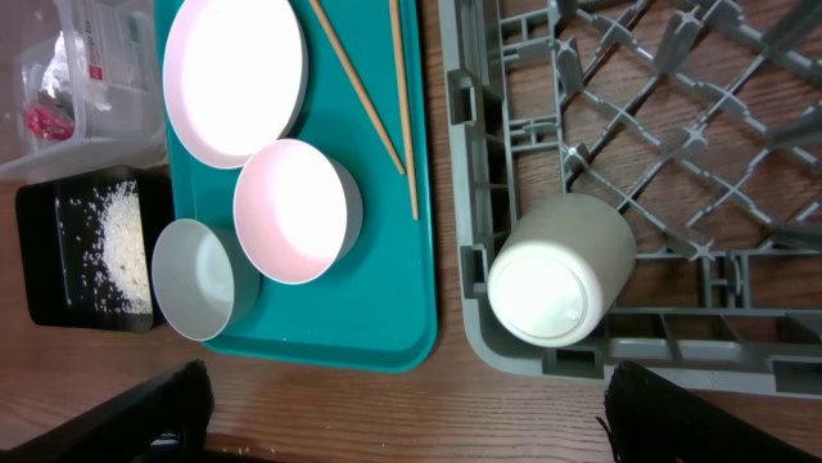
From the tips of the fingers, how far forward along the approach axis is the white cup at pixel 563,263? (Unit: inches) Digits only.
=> 3.9
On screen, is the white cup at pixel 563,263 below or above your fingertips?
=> Above
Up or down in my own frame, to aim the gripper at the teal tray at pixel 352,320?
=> down
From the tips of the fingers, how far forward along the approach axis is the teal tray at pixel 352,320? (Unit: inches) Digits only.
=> 9.5
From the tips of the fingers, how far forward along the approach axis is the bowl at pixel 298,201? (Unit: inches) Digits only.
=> 11.4
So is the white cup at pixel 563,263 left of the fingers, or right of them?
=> right
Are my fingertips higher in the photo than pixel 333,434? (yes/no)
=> Yes
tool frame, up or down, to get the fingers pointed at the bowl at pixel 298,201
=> down
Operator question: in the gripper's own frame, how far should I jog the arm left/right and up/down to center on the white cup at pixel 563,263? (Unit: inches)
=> 2.8 to the right, then 0.9 down
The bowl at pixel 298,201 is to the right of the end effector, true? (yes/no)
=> No
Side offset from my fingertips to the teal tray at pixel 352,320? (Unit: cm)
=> 5.2 to the left
